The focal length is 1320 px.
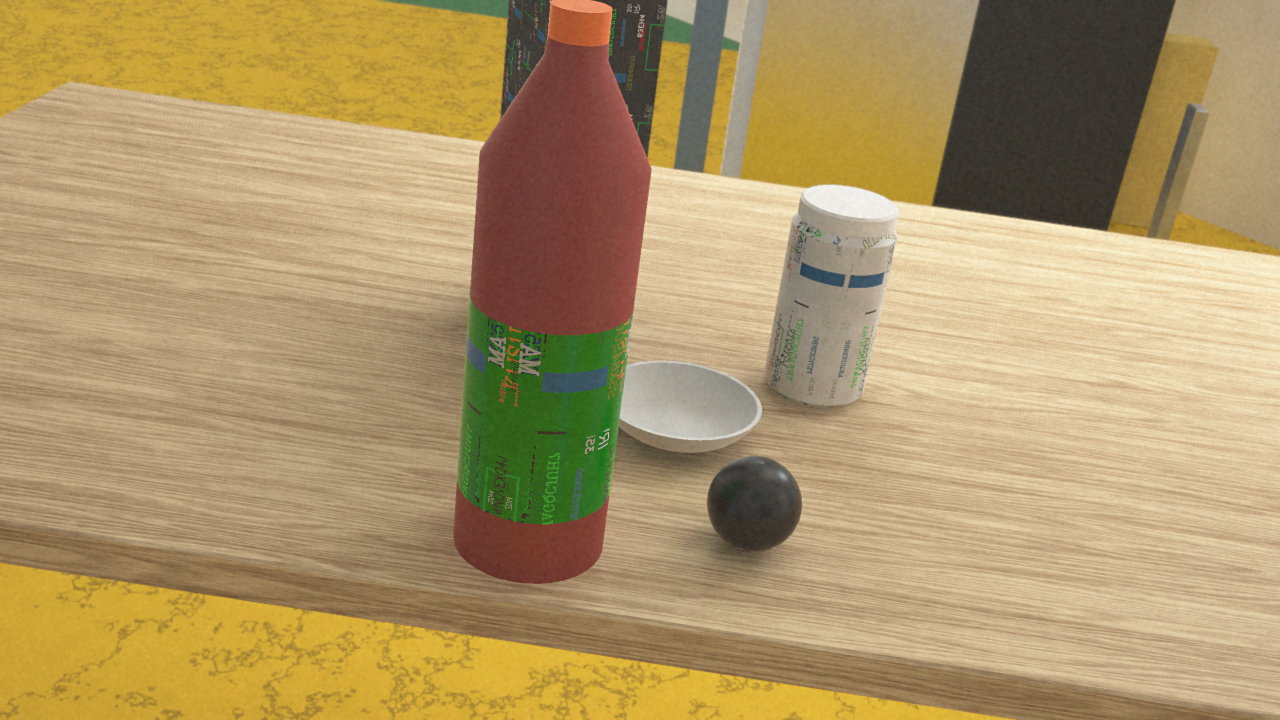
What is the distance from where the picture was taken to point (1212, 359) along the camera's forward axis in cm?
113.8

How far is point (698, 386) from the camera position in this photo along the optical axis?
946 mm

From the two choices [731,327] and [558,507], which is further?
[731,327]

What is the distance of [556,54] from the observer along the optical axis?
2.093ft

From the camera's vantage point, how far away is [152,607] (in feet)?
6.083

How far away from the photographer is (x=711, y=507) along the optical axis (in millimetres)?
778

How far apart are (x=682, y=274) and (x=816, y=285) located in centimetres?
25.7

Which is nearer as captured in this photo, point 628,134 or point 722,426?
point 628,134

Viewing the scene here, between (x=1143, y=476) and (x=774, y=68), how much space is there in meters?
2.433

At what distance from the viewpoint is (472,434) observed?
71.6 cm

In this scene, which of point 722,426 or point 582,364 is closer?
point 582,364

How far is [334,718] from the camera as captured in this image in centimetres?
170.3

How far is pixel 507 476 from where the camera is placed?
710mm

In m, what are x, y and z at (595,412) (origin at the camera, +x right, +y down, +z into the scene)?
(-0.024, 0.028, 0.703)

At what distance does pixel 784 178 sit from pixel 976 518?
256.4 cm

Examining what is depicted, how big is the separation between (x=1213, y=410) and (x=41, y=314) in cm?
89.3

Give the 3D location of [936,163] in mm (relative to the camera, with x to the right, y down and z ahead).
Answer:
(740, -490, 3304)
